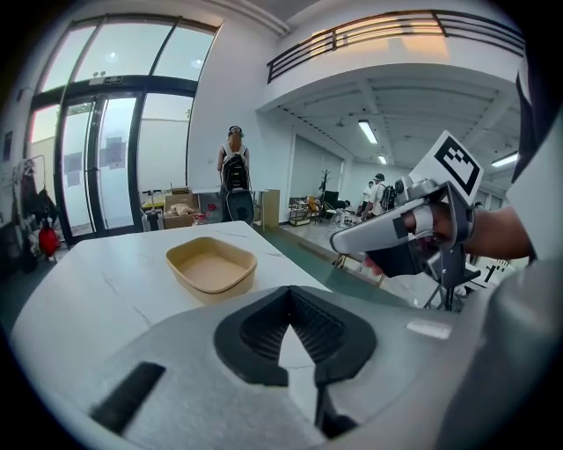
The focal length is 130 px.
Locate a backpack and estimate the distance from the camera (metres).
(233, 171), 1.4 m
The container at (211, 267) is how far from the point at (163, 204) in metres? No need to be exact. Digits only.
2.1
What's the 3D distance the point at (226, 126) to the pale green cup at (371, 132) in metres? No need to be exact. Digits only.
Can't see any pale green cup
